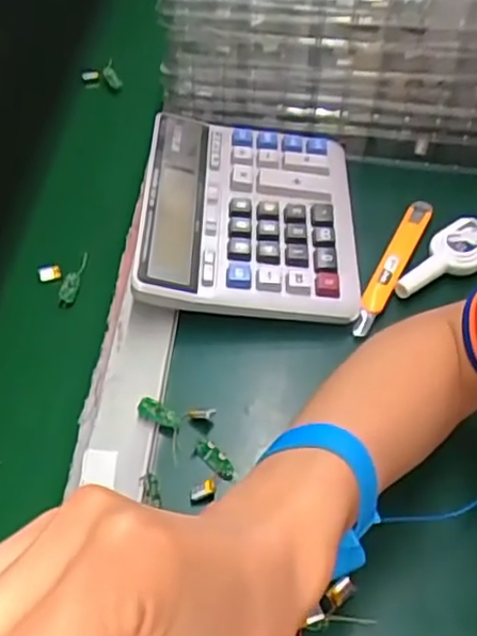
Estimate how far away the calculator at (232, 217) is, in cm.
53.1
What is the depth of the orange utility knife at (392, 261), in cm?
52.1
